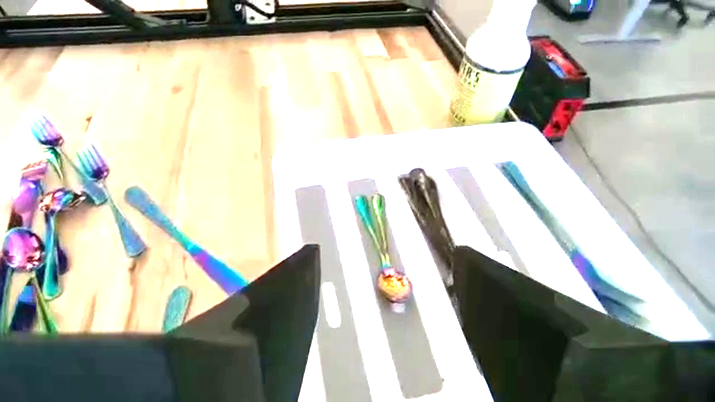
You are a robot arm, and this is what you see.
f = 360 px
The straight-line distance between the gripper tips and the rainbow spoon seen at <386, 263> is 25 centimetres.
